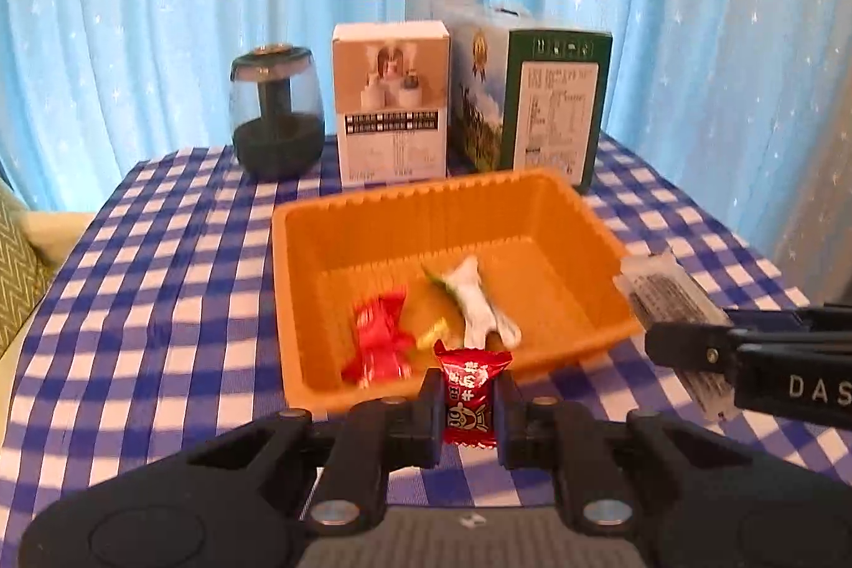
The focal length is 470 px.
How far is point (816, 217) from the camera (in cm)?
100.4
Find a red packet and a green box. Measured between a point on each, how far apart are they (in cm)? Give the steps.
Red packet: pixel (468, 368), depth ≈ 14.4 cm
Green box: pixel (527, 82), depth ≈ 45.6 cm
Gap in the image plane ≈ 23.2 cm
Depth gap = 45.6 - 14.4 = 31.2 cm
Distance = sqrt(gap in the image plane^2 + depth gap^2) = sqrt(23.2^2 + 31.2^2) = 38.9 cm
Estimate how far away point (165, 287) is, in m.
0.386
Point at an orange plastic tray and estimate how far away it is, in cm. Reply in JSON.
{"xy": [547, 256], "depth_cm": 45.5}
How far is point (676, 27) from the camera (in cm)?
72.3
